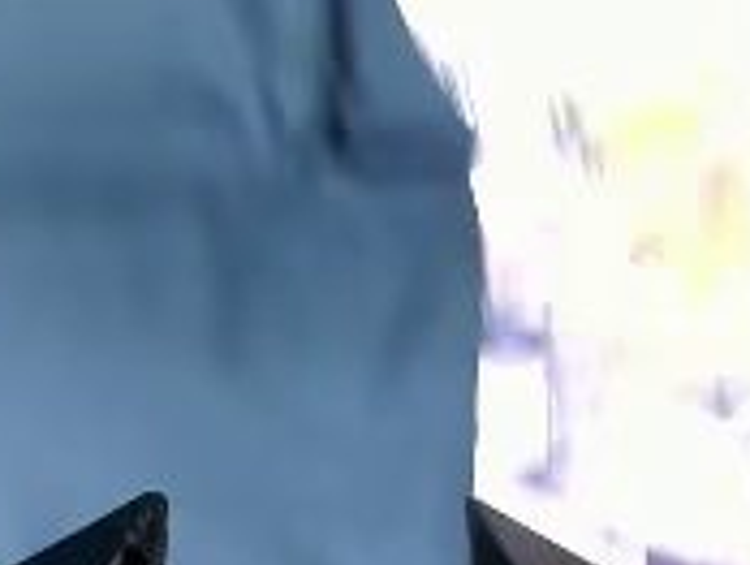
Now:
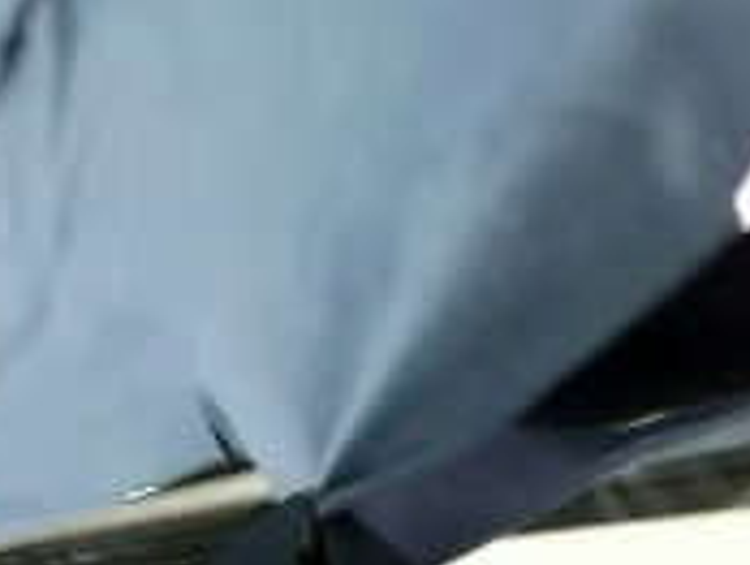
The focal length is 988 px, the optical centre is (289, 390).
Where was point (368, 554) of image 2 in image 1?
on the gripper
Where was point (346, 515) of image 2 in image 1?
on the gripper
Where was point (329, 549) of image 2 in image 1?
on the gripper
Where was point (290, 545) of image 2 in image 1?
on the gripper
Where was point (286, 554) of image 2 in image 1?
on the gripper
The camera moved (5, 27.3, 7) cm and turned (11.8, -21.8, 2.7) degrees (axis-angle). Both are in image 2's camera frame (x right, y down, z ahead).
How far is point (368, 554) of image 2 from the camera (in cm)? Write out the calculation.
In image 1: it moves with the camera, so can't triangulate
Depth ≈ 13.7 cm
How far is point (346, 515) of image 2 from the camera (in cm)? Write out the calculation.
In image 1: it moves with the camera, so can't triangulate
Depth ≈ 15.4 cm
